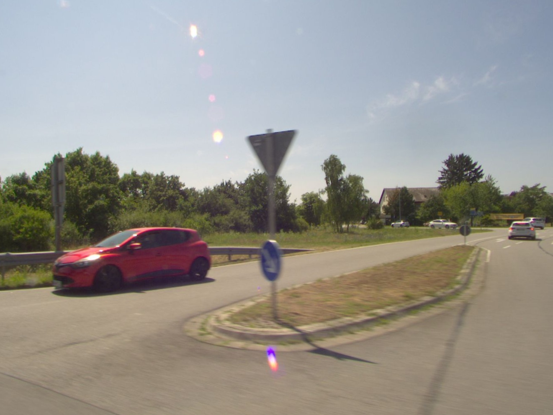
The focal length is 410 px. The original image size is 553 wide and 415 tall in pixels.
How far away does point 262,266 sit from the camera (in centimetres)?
632

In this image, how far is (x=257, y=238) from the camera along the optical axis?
44140 mm

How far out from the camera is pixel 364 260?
56.8 ft

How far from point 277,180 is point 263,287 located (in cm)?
4952

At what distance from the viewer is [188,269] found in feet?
34.3

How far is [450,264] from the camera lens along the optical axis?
14618 mm

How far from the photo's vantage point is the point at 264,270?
624 cm

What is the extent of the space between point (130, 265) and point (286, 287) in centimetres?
370

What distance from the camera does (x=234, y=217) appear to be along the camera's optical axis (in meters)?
54.2

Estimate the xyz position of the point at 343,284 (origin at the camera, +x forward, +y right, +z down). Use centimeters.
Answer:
(950, 152, 168)

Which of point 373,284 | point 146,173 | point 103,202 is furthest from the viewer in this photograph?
point 146,173

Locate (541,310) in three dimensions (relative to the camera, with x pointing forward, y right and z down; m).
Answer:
(7.82, 4.75, 1.79)

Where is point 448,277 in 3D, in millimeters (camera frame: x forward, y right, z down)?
(11452, 4593, 1795)

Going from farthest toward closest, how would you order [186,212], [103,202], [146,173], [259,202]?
1. [146,173]
2. [259,202]
3. [186,212]
4. [103,202]

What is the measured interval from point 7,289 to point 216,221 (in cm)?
4444

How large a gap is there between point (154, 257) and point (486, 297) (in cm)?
746

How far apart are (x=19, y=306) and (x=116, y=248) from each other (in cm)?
238

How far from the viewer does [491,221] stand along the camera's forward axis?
82.4 meters

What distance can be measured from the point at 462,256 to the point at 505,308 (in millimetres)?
10341

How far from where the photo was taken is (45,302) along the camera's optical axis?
751 centimetres

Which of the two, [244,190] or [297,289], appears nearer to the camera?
[297,289]

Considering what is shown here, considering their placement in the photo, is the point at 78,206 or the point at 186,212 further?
the point at 186,212

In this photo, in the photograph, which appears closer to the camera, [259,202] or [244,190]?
[259,202]
